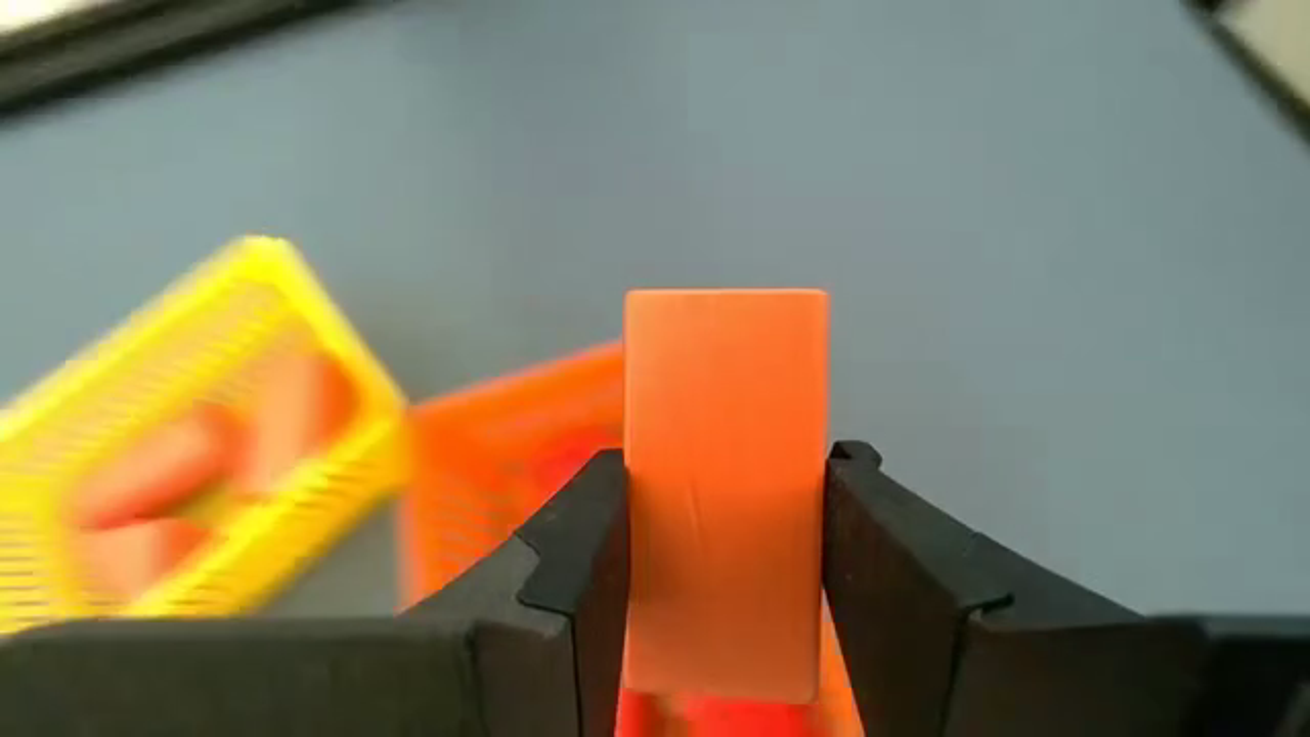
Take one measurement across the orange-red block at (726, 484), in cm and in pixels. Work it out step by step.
Real size ~ 5.8 cm
Opposite edges: (726, 291), (726, 697)
Size in pixels = 697 - 291 = 406 px
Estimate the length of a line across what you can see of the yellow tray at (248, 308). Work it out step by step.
Real size ~ 11.8 cm
Opposite edges: (86, 353), (263, 599)
Size in pixels = sqrt((263 - 86)**2 + (599 - 353)**2) = 303 px
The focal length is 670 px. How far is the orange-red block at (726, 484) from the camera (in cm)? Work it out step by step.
Depth = focal length * real size / size in pixels = 670 * 5.8 / 406 = 9.6 cm
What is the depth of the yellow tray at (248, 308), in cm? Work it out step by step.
Depth = focal length * real size / size in pixels = 670 * 11.8 / 303 = 26.1 cm
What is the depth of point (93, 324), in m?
0.343
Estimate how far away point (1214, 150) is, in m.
0.280
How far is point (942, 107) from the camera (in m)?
0.314
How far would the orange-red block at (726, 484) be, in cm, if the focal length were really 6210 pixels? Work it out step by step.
Depth = focal length * real size / size in pixels = 6210 * 5.8 / 406 = 88.7 cm
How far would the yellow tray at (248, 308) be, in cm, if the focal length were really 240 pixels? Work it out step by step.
Depth = focal length * real size / size in pixels = 240 * 11.8 / 303 = 9.3 cm
